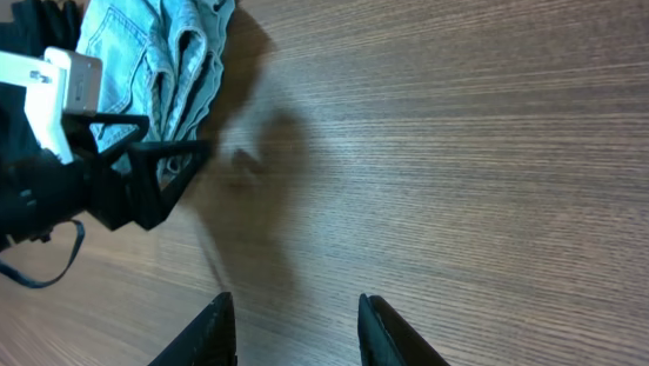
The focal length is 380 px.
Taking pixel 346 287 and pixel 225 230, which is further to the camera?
pixel 225 230

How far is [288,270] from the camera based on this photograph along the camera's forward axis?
0.299 m

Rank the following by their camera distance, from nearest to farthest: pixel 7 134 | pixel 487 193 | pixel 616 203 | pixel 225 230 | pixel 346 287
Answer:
pixel 616 203 < pixel 487 193 < pixel 346 287 < pixel 225 230 < pixel 7 134

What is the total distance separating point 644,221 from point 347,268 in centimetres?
16.6

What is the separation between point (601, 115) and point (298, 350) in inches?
9.64

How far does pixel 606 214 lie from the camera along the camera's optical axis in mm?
199

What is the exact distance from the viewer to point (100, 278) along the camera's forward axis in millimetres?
443

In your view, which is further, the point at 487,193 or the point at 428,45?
the point at 428,45

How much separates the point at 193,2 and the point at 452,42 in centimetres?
24.0

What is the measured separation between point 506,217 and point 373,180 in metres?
0.085

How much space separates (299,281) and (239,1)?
0.261 meters

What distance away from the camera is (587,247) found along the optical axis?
202mm

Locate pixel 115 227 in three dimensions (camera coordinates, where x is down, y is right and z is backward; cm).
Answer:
(3.3, -15.6, -27.7)

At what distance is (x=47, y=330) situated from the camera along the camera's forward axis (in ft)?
1.653

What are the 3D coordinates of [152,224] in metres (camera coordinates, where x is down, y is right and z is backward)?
(0.031, -0.130, -0.282)

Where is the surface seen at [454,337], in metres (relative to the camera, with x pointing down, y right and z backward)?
(0.091, 0.077, -0.232)

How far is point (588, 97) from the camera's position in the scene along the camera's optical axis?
0.676ft

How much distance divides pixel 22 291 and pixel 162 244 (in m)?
0.353

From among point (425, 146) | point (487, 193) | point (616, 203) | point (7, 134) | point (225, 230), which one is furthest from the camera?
point (7, 134)

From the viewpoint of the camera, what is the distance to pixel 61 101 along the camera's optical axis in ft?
0.830

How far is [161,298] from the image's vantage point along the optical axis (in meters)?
0.378

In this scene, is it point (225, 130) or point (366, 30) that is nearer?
point (366, 30)

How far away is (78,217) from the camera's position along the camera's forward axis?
0.483m
